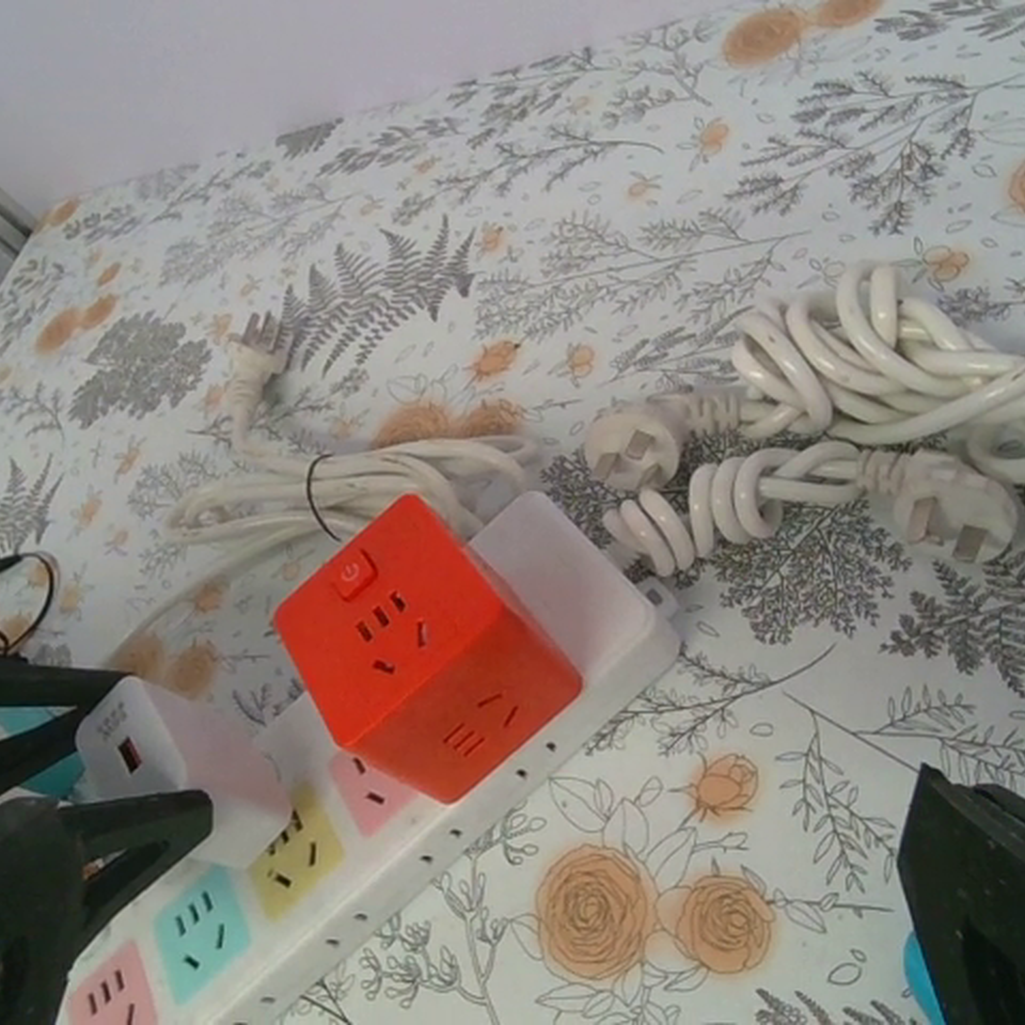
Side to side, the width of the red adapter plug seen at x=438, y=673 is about 3 inches.
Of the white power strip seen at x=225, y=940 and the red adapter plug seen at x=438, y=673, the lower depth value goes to the red adapter plug.
